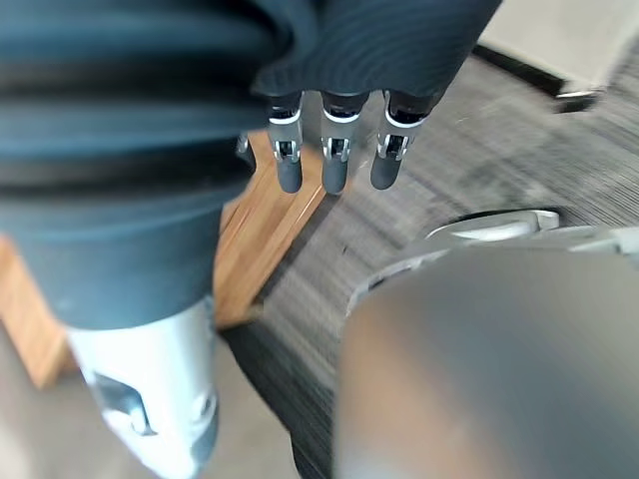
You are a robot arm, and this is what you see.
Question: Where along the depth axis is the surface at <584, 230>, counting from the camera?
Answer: about 198 millimetres

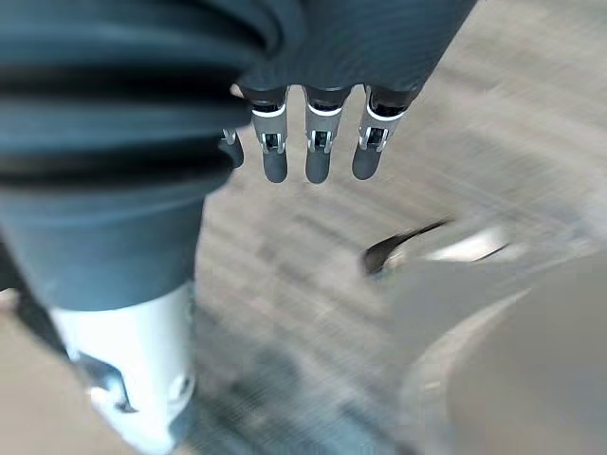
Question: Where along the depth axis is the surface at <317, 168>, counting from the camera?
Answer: about 176 millimetres

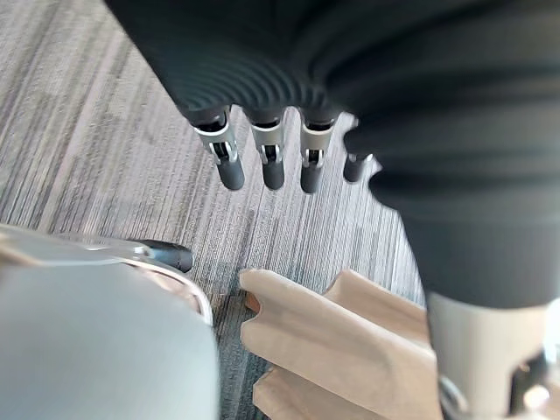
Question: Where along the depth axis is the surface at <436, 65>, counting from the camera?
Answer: about 47 millimetres

